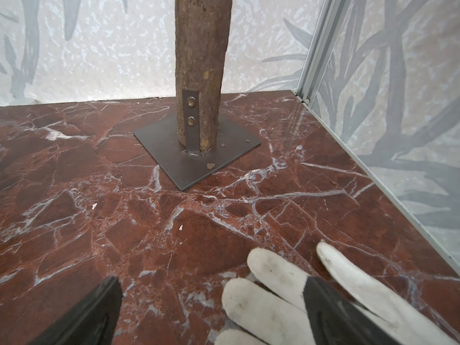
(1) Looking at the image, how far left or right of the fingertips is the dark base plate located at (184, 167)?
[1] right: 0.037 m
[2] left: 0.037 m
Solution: [2]
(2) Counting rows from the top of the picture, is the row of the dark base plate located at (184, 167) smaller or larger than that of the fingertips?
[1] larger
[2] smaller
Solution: [2]
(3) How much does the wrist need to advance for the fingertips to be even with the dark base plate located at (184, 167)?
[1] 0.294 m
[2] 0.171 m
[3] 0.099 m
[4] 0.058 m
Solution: [2]
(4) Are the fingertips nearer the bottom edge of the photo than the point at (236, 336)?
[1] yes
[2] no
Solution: [2]
